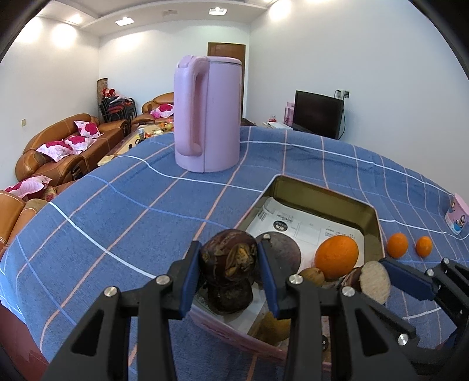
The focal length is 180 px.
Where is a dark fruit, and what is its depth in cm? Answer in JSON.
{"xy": [228, 257], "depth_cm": 10.0}
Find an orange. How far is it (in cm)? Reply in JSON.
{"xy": [336, 257], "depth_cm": 13.5}
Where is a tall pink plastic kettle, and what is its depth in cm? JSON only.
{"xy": [207, 83], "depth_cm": 24.0}
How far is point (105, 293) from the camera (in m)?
0.06
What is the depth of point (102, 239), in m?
0.17
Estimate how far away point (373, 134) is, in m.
1.04
